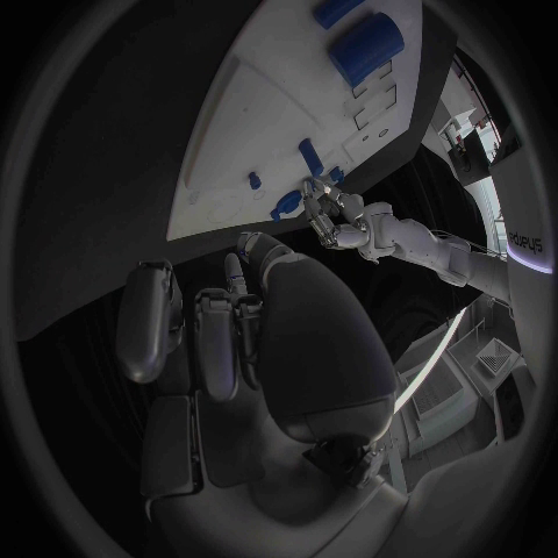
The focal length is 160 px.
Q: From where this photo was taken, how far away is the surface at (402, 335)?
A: ~94.1 cm
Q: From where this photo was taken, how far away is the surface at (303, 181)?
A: ~28.1 cm
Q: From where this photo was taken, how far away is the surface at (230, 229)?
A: ~31.2 cm
